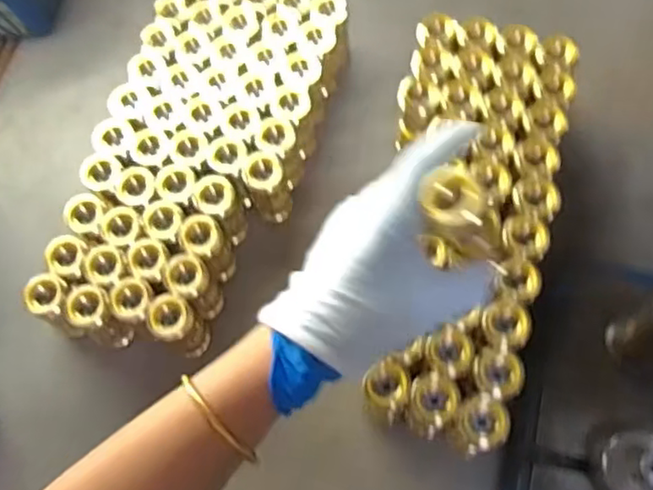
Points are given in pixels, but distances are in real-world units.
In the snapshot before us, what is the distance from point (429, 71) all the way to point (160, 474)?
35.1cm

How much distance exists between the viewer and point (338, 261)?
1.098 feet

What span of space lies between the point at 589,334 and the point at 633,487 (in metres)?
0.10

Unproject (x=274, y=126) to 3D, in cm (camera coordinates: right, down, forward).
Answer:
(-4.1, -9.4, 50.1)

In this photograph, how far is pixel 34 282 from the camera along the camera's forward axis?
18.20 inches

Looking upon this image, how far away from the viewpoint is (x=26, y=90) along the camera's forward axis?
59.5 centimetres

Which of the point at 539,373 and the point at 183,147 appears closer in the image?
the point at 539,373

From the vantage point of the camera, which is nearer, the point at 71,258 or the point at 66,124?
the point at 71,258

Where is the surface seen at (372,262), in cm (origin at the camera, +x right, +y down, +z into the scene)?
(2.4, 0.9, 32.2)

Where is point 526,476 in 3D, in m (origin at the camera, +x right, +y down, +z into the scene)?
(0.129, 0.148, 0.405)

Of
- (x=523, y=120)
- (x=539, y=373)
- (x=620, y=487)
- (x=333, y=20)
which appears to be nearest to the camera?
(x=620, y=487)

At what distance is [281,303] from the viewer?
344mm

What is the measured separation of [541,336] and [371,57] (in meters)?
0.30

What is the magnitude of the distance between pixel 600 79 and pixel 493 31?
133 millimetres

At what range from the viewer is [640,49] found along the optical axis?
0.58m

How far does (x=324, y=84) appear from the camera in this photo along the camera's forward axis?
58.5 centimetres

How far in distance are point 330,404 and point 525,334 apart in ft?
0.49

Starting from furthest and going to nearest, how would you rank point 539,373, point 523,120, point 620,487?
point 523,120
point 539,373
point 620,487

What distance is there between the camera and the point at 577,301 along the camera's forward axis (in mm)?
446

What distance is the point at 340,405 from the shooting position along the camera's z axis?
46.5cm

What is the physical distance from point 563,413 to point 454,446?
8.2cm

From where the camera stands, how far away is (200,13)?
55.4 centimetres

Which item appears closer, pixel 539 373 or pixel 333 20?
pixel 539 373
